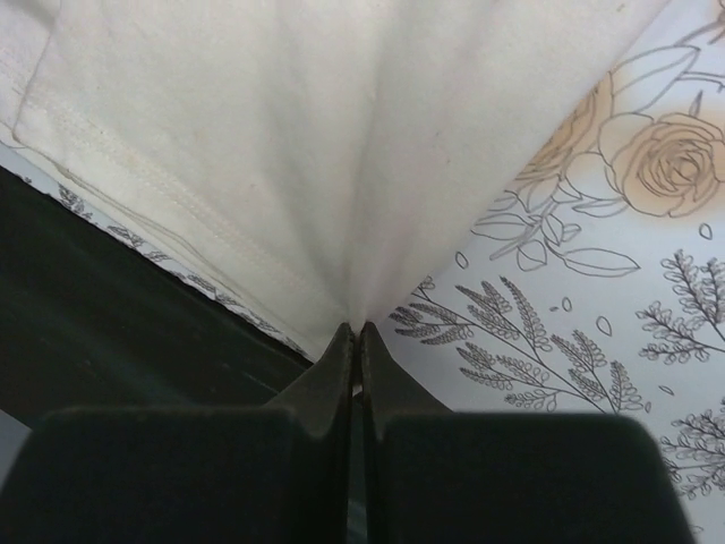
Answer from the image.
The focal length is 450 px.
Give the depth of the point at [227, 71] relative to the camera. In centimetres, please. I'd say 12.9 centimetres.
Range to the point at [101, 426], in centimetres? Somewhere near 3.3 centimetres.
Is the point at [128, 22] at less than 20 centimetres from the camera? Yep
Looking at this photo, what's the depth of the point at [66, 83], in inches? The point at [66, 83] sits about 5.5 inches away.
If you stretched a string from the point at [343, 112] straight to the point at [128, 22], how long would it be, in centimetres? I'd say 6.9 centimetres.
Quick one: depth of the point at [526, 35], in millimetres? It's about 109 millimetres away.
